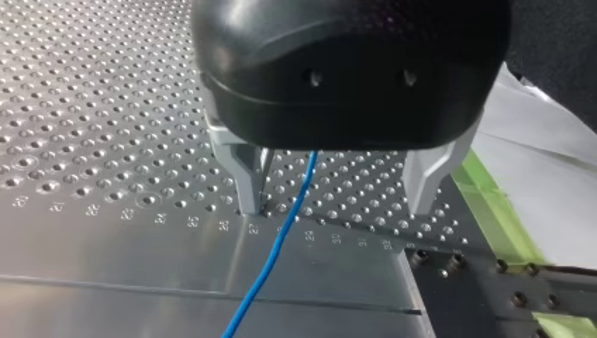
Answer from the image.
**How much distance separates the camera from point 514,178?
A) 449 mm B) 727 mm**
A

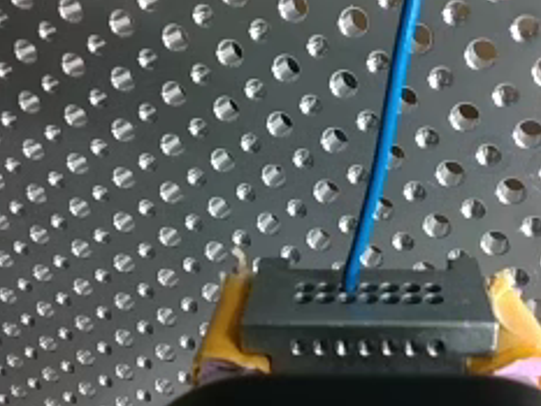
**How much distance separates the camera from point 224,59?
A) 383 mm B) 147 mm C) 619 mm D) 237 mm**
D

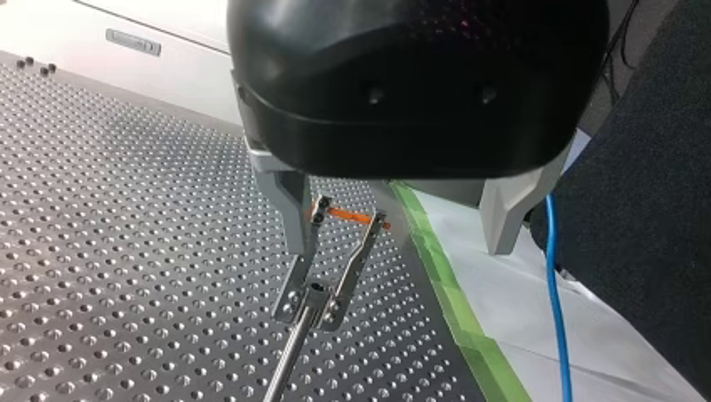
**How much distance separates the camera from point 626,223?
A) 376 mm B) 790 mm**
B

